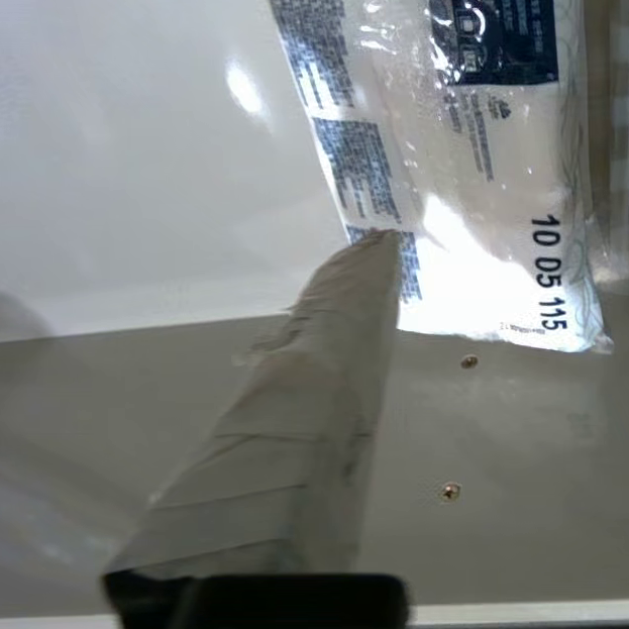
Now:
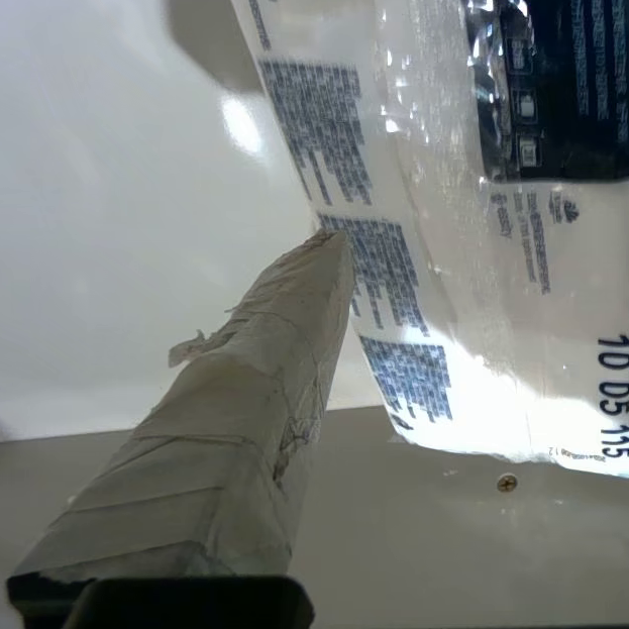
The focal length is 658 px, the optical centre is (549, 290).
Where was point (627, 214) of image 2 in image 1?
[547, 113]
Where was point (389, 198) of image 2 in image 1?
[367, 101]
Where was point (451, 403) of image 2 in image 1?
[420, 284]
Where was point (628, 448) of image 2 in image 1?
[562, 321]
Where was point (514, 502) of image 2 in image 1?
[475, 381]
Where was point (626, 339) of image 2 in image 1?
[553, 219]
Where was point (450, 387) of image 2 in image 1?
[419, 269]
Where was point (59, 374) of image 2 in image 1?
[95, 271]
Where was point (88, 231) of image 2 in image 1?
[126, 139]
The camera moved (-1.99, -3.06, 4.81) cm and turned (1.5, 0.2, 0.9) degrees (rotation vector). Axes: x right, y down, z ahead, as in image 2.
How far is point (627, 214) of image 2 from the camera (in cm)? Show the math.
In image 1: (547, 113)
Lens distortion: small
With the camera's turn undone = (547, 113) rotated by (-1.5, -0.2, -0.9) degrees = (542, 131)
Shift in x = 542 - 627 = -85 px
Pixels from centre = 542 - 549 = -7 px
Depth = (focal length * move right - pixels from centre * move ahead) / shift = (658 * (-1.99) - (-7) * 4.81) / (-85) = (-1309.42 - (-33.67)) / (-85) = -1275.75 / (-85) = 15.0 cm
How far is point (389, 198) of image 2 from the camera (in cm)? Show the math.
In image 1: (367, 101)
Lens distortion: small
With the camera's turn undone = (367, 101) rotated by (-1.5, -0.2, -0.9) degrees = (363, 122)
Shift in y = 122 - 198 = -76 px
Pixels from centre = 122 - 290 = -168 px
Depth = (focal length * move down - pixels from centre * move ahead) / shift = (658 * (-3.06) - (-168) * 4.81) / (-76) = (-2013.48 - (-808.08)) / (-76) = -1205.4 / (-76) = 15.9 cm
